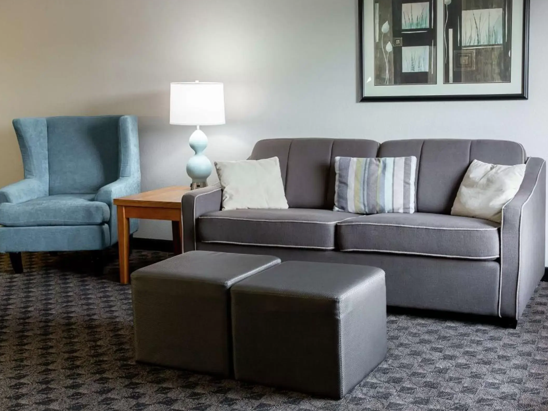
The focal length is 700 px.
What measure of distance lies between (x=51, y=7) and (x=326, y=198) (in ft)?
9.22

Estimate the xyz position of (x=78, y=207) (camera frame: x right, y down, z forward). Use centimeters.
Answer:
(-124, 1, 447)

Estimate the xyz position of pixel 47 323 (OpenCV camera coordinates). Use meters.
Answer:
(-1.14, 0.59, 3.57)

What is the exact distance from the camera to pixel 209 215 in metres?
3.94

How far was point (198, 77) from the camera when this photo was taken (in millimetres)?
4948

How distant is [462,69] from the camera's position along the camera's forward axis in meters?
4.10

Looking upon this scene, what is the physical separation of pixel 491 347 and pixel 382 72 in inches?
78.2

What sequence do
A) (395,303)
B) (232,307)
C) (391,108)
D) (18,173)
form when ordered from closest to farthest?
(232,307), (395,303), (391,108), (18,173)

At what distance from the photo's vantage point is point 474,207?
11.6ft

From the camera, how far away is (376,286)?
275 cm

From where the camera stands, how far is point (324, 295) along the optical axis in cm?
248

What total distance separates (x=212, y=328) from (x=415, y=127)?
216 centimetres

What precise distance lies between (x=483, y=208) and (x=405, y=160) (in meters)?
0.58

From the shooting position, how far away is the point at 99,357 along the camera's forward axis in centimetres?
303

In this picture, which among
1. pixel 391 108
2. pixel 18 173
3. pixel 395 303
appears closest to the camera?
pixel 395 303

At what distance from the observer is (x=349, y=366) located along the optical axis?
8.30ft

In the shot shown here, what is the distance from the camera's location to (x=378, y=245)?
3477mm

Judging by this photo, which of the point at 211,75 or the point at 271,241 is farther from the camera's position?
the point at 211,75

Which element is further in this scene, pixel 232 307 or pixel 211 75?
pixel 211 75

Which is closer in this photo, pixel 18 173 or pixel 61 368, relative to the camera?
pixel 61 368

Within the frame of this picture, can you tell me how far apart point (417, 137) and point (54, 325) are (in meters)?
2.37

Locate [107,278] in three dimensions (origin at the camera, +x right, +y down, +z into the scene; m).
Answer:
(-1.06, 0.47, 4.49)

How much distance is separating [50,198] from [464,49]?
2.89m
